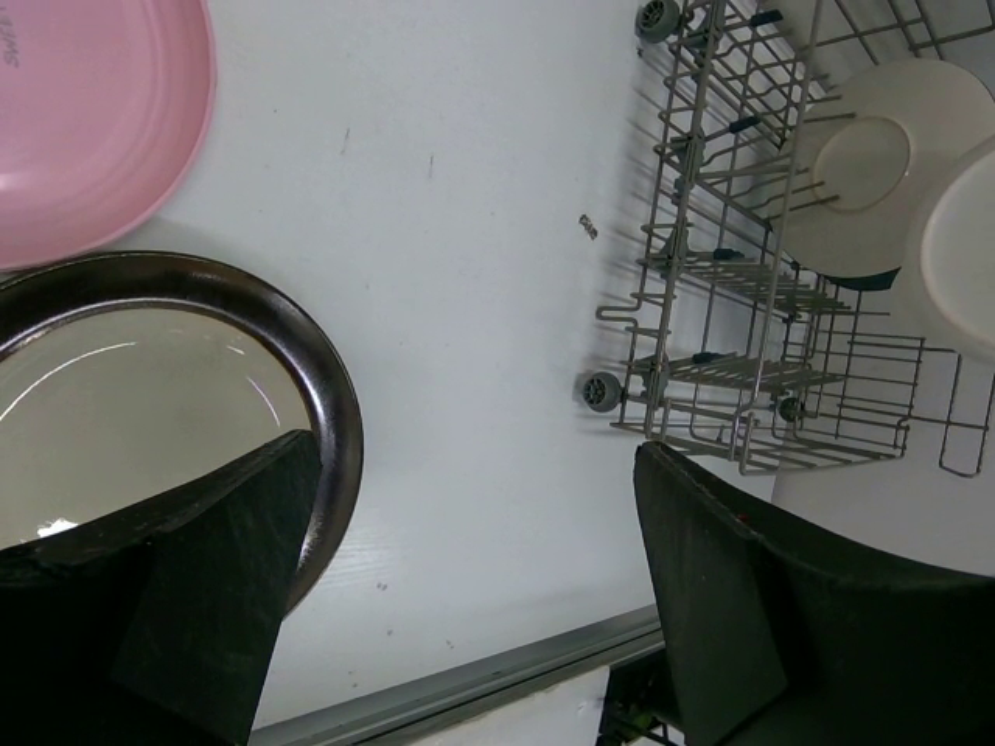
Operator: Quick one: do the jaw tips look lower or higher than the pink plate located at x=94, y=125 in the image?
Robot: lower
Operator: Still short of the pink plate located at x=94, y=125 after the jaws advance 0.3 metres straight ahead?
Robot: nope
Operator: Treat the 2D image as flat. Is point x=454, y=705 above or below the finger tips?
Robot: below
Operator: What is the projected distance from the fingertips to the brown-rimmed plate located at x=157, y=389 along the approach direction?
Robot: 0.105 metres
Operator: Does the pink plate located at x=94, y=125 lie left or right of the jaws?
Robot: left
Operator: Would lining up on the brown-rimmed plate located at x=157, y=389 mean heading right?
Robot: nope
